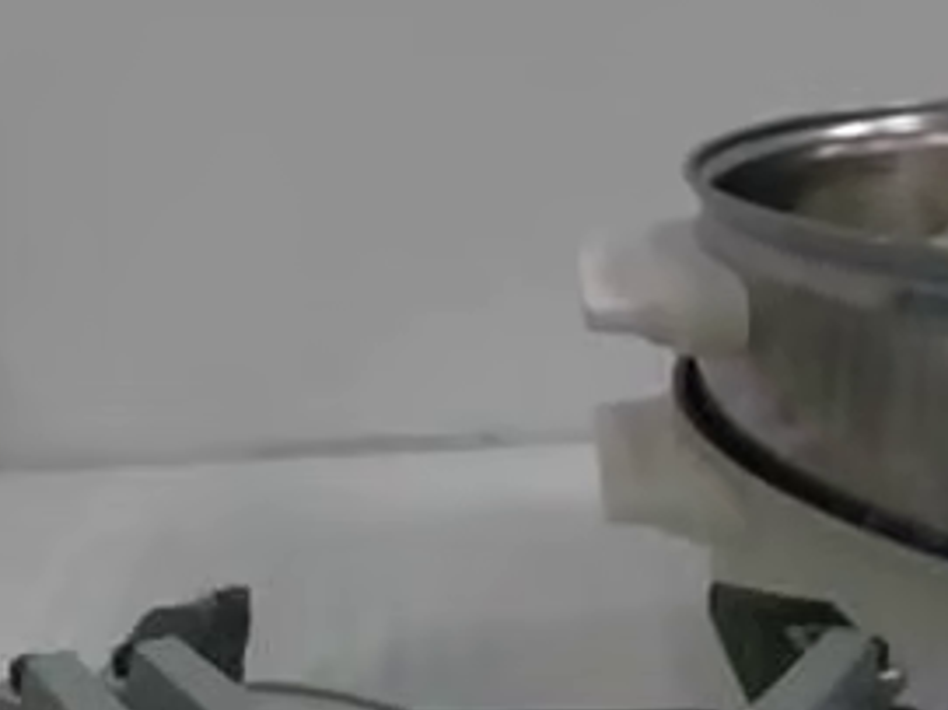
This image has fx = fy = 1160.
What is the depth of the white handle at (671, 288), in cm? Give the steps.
Physical size ~ 4.6 cm
Edge pixels: (582, 288), (743, 288)
Size in pixels = 743 - 582 = 161 px
Depth = focal length * physical size / size in pixels = 1160 * 4.6 / 161 = 33.1 cm
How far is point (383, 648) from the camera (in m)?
0.524
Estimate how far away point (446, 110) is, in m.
0.679
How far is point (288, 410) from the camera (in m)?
0.740
